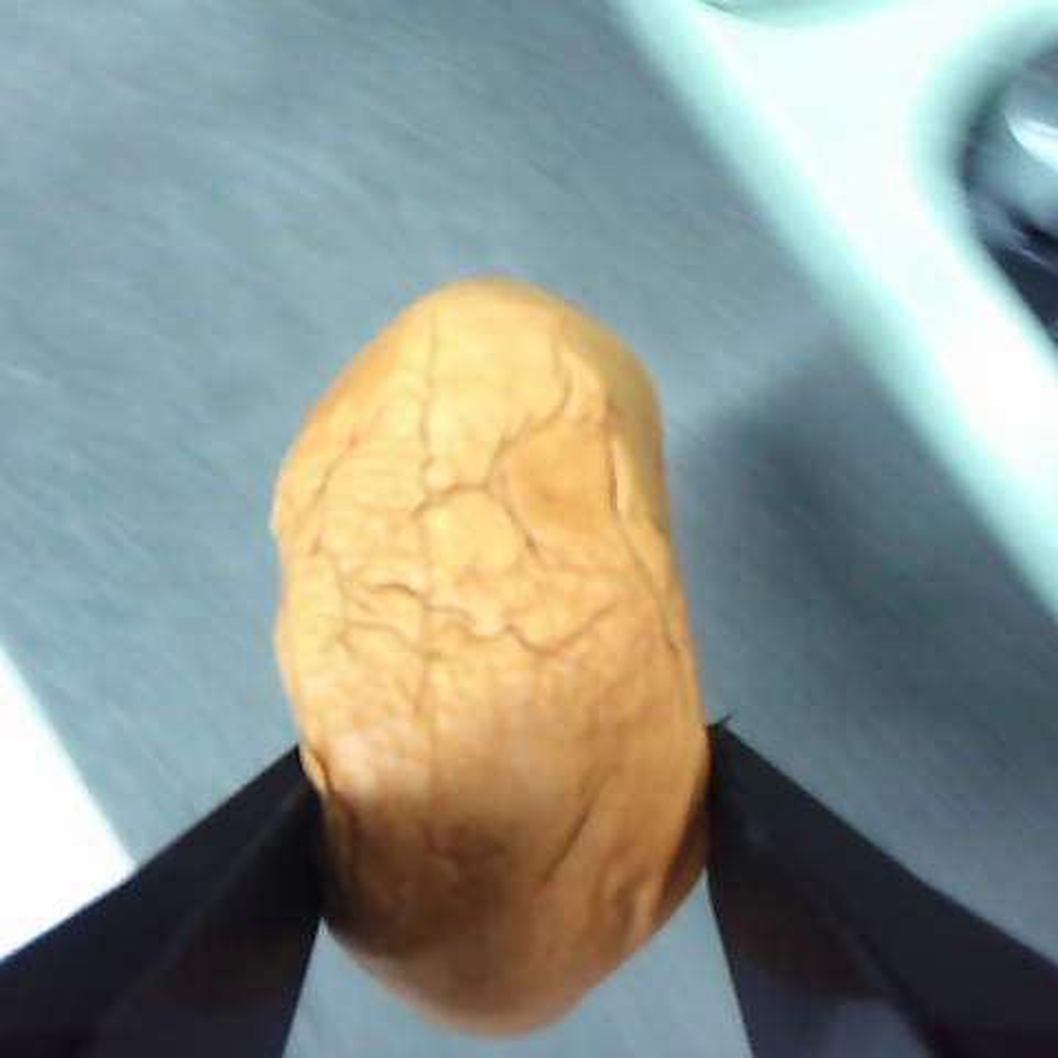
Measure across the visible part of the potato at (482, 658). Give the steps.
Real size: about 4.4 cm
Edge pixels: (286, 688), (689, 628)
Size in pixels = sqrt((689 - 286)^2 + (688 - 628)^2) = 407 px
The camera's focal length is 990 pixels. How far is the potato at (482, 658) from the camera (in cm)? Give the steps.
Depth = focal length * real size / size in pixels = 990 * 4.4 / 407 = 10.7 cm
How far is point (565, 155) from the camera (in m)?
0.249
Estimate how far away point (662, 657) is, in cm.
10.5
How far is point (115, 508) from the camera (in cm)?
25.4
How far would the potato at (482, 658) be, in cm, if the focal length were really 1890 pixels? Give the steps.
Depth = focal length * real size / size in pixels = 1890 * 4.4 / 407 = 20.4 cm
